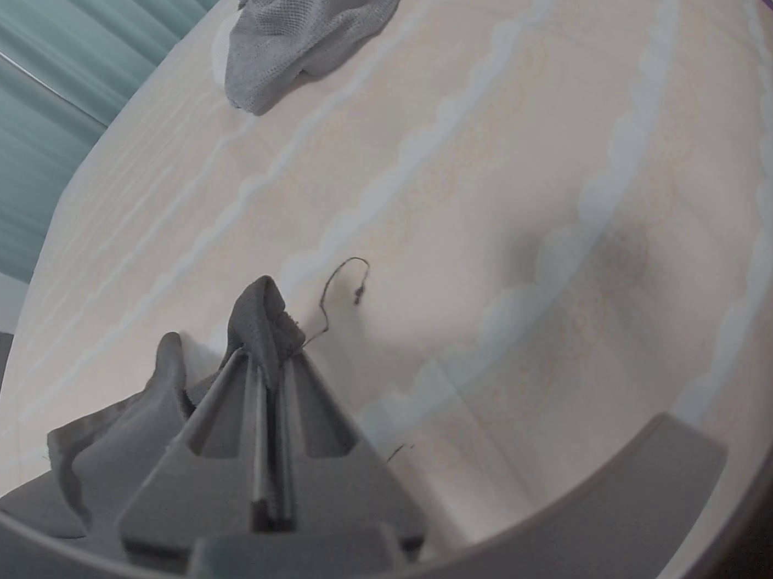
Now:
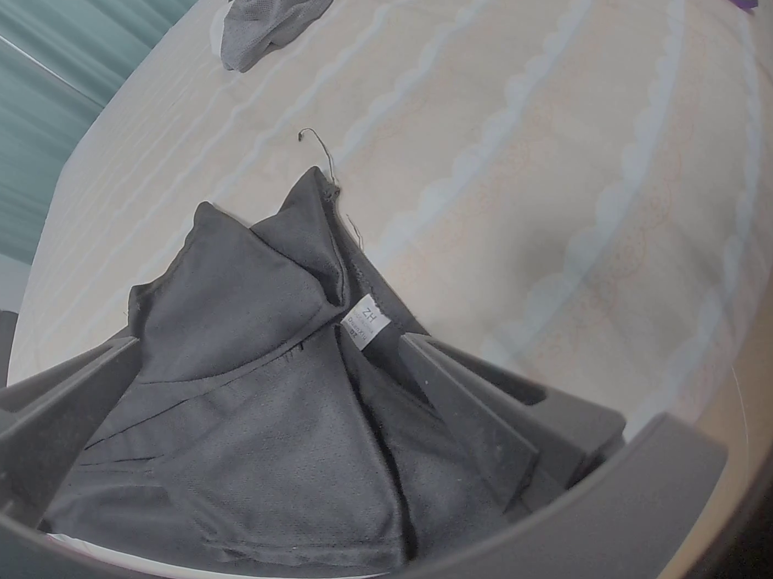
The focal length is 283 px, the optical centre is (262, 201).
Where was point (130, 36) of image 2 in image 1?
[135, 53]
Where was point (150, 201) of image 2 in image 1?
[123, 302]
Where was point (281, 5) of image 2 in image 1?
[323, 10]
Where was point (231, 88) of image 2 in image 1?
[240, 140]
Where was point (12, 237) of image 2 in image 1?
[13, 256]
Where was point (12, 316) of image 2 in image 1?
[9, 339]
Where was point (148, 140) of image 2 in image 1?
[132, 196]
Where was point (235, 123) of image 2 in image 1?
[245, 213]
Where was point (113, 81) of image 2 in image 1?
[117, 101]
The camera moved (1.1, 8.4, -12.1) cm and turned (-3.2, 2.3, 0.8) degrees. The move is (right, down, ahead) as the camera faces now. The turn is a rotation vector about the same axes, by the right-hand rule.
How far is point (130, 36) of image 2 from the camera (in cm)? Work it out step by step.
Same point in image 1: (135, 53)
Lens distortion: too large to triangulate
Depth by eye: about 119.3 cm
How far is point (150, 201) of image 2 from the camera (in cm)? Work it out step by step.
Same point in image 1: (123, 302)
Lens distortion: too large to triangulate
Depth by eye: about 36.4 cm
